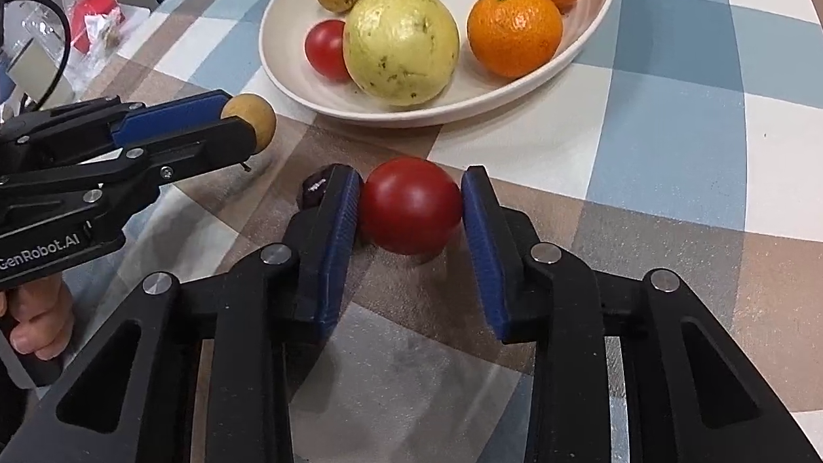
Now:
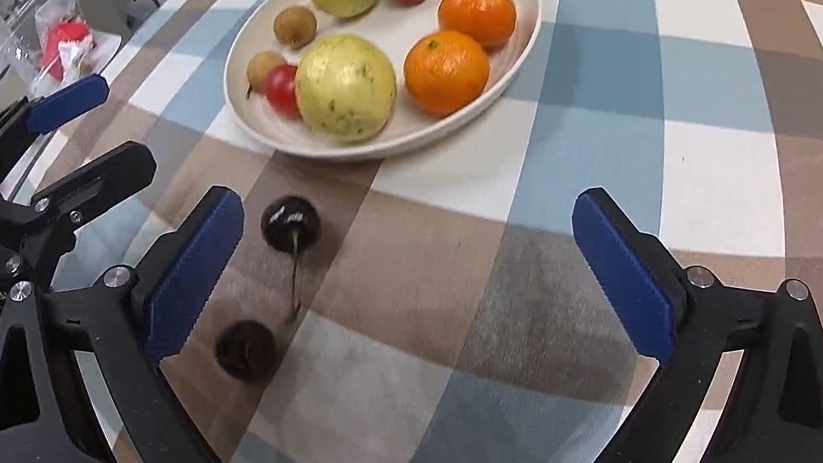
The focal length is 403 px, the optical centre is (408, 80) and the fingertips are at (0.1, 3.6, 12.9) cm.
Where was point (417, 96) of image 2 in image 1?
[483, 56]
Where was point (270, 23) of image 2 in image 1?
out of view
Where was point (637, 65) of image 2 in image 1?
[710, 35]
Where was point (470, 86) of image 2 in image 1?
[543, 45]
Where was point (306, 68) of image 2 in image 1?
[356, 19]
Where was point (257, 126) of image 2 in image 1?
[296, 88]
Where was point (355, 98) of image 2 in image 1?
[411, 55]
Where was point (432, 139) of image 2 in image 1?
[499, 104]
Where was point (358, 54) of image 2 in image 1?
[418, 5]
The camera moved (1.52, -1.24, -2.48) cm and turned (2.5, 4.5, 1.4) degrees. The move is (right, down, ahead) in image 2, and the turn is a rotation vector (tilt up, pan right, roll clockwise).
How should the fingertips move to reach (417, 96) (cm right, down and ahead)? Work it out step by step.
Same point in image 1: (483, 56)
Lens distortion: small
Without the rotation = (483, 56) rotated by (-2.5, -4.5, -1.4) degrees = (450, 72)
Parallax in x = 450 - 417 = 33 px
Pixels from centre = 450 - 408 = 42 px
Depth = (focal length * move right - pixels from centre * move ahead) / parallax = (403 * 1.52 - 42 * (-2.48)) / 33 = (612.56 - (-104.16)) / 33 = 716.72 / 33 = 21.7 cm
Right of the camera = (x - centre x) * depth / focal length = (417 - 408) * 21.7 / 403 = 0.5 cm
Down from the camera = (y - centre y) * depth / focal length = (96 - 80) * 21.7 / 403 = 0.9 cm
From the fingertips = (right, down, depth) - fingertips = (0.5, 0.9, 21.7) - (0.1, 3.6, 12.9) = (0.4, -2.7, 8.8) cm
Between the fingers? no
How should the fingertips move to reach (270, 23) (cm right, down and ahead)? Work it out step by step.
Same point in image 1: out of view, so can't triangulate
Depth: about 30.4 cm
Right of the camera: about -11.0 cm
Down from the camera: about -4.5 cm
From the fingertips = (right, down, depth) - fingertips = (-11.0, -4.5, 30.4) - (0.1, 3.6, 12.9) = (-11.1, -8.1, 17.5) cm
Between the fingers? no
